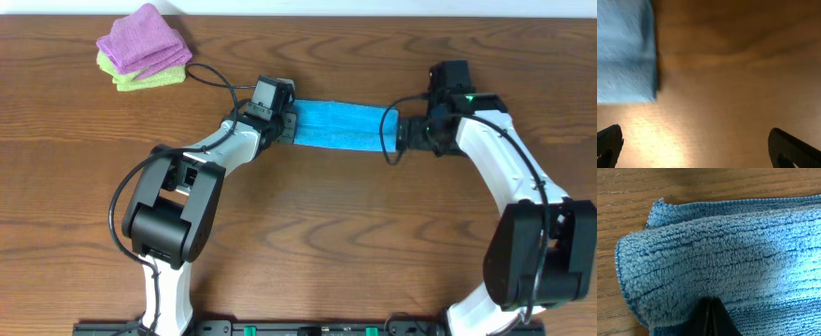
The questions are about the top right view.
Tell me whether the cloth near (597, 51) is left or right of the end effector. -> Pretty sure it's left.
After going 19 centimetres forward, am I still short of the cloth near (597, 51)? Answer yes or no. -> no
